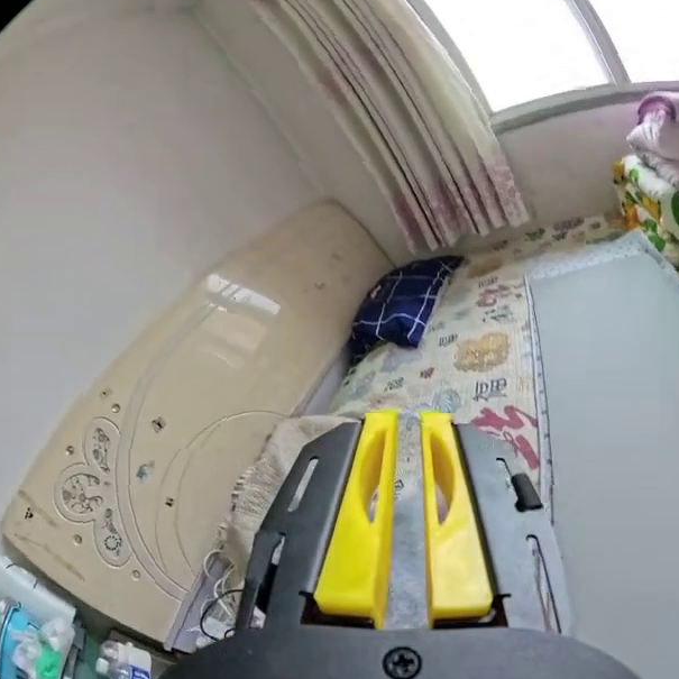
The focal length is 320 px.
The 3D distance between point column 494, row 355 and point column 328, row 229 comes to 151.9 cm.
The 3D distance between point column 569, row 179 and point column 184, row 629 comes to 295.6 cm.
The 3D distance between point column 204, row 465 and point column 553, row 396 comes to 129.1 cm.
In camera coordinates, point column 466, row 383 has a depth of 106.8 cm.
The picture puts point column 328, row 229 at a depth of 219.8 cm.
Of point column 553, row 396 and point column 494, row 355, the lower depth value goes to point column 553, row 396.
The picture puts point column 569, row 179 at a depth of 150.8 cm.
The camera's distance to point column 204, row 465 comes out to 116.5 cm.
